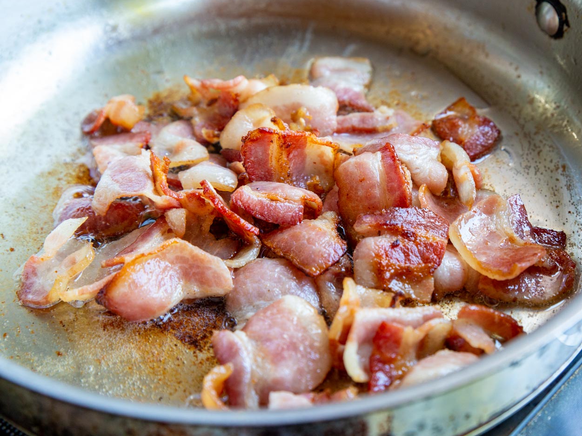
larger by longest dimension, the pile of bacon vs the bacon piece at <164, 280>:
the pile of bacon
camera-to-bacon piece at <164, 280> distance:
31.5 centimeters
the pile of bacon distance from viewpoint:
32.2 centimeters
